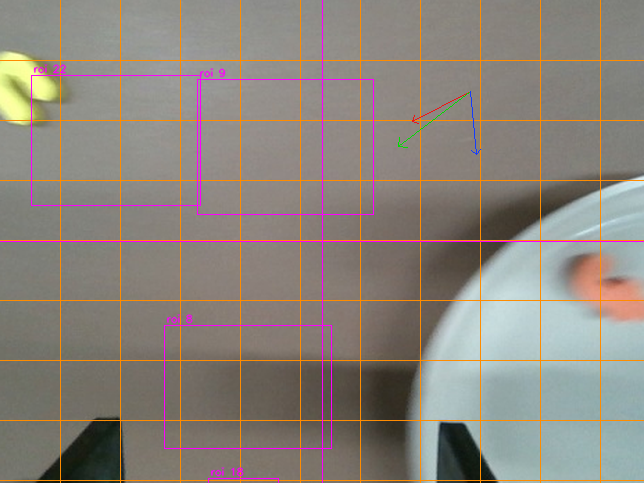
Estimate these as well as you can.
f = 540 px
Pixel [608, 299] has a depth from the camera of 202 millimeters.
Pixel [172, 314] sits 234 millimeters from the camera.
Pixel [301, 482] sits 241 millimeters from the camera.
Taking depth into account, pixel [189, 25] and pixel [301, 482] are 201 millimeters apart.
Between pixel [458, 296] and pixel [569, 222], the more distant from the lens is pixel [458, 296].
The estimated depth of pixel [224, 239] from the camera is 225 millimeters.
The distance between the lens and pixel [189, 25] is 210 millimeters.
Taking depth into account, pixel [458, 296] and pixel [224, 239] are 99 millimeters apart.
